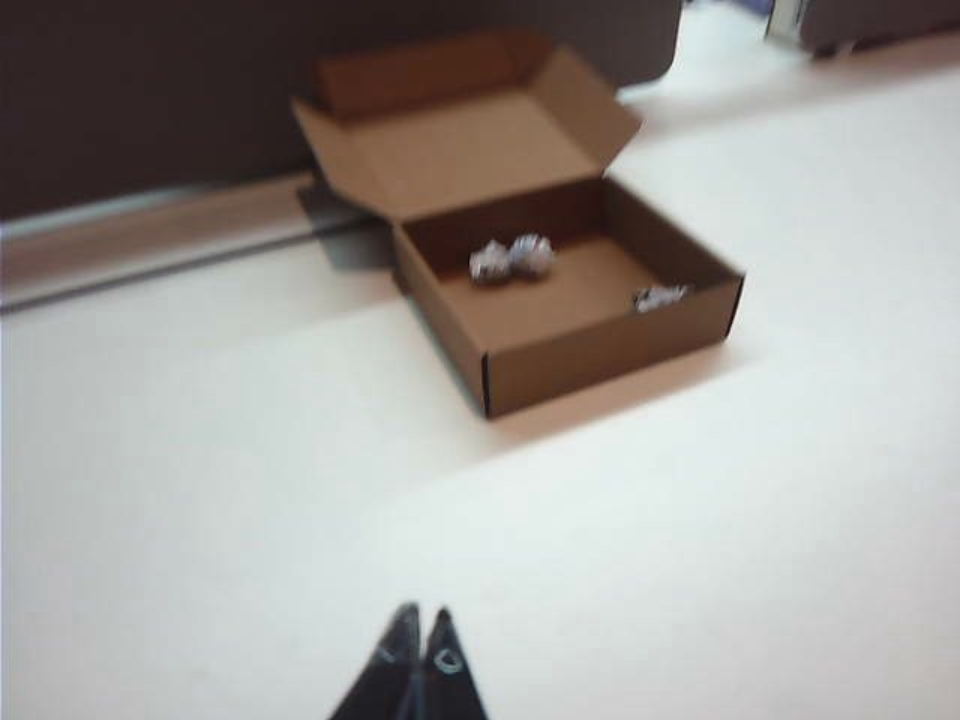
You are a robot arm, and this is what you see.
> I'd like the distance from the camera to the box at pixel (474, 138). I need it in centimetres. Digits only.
65.7
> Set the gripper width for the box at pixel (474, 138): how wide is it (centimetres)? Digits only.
26.1
